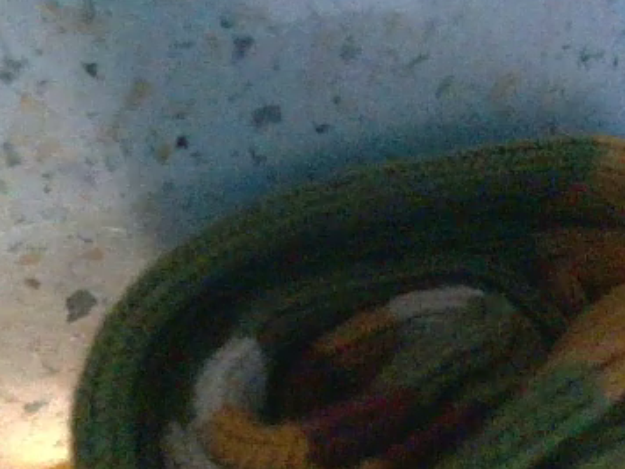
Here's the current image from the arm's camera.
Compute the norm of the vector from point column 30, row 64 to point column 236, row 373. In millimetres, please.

Close to 37 millimetres.

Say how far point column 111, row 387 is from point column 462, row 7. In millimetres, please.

Close to 53 millimetres.

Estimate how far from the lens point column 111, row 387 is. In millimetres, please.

Approximately 69 millimetres.

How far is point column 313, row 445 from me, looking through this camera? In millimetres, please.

Somewhere near 68 millimetres.

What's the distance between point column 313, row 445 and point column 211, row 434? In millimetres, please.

approx 10 millimetres

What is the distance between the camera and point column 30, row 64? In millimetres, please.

Point column 30, row 64 sits about 56 millimetres away.

